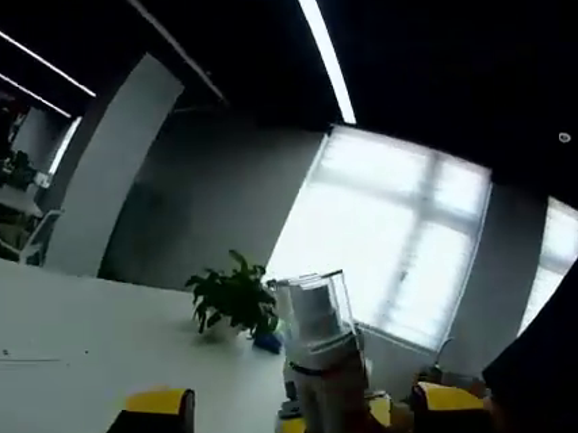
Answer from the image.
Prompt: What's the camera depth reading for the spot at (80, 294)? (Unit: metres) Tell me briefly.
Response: The range from the camera to the spot at (80, 294) is 0.82 m.

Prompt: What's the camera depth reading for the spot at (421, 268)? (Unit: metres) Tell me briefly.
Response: The range from the camera to the spot at (421, 268) is 2.30 m.

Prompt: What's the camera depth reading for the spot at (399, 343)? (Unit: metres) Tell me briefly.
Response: The range from the camera to the spot at (399, 343) is 2.14 m.

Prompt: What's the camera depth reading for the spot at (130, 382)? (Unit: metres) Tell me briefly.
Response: The range from the camera to the spot at (130, 382) is 0.50 m.

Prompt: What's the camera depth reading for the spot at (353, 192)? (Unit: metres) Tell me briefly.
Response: The range from the camera to the spot at (353, 192) is 2.74 m.

